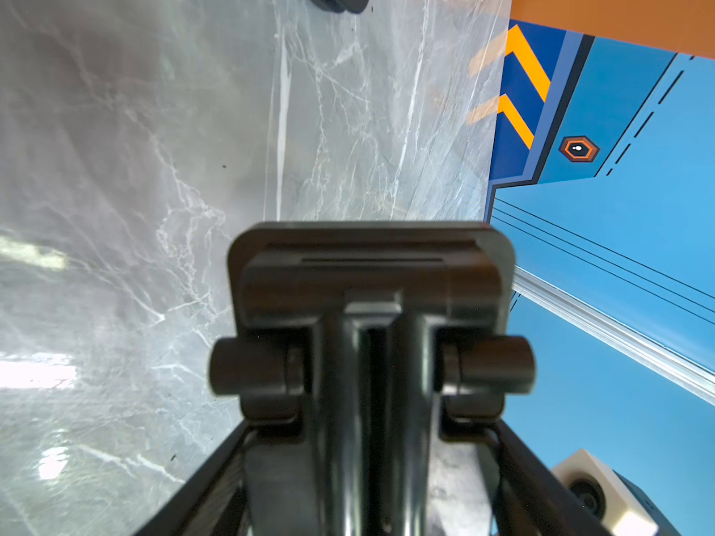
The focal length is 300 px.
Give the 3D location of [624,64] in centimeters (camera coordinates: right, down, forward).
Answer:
(25.0, -17.8, 26.4)

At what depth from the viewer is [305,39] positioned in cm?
13.5

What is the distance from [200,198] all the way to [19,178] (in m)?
0.052

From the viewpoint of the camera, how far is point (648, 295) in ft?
1.679

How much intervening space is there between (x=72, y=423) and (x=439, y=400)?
164 millimetres

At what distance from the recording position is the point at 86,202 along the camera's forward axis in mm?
104

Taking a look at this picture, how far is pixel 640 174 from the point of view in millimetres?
341

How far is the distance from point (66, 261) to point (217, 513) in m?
0.095

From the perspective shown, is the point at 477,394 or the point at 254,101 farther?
the point at 254,101

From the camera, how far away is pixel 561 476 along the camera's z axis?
0.522 ft

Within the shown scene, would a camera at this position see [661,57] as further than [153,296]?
Yes

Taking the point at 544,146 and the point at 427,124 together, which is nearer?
the point at 427,124

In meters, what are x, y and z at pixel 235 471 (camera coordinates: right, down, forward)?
(-0.030, 0.047, 0.077)

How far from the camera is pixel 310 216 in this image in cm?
19.5

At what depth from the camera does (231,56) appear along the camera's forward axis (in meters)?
0.115

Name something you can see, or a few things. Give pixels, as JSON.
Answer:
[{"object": "phone stand", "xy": [371, 263]}]

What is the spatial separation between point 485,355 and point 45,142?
0.425 ft

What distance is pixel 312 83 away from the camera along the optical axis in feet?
0.486
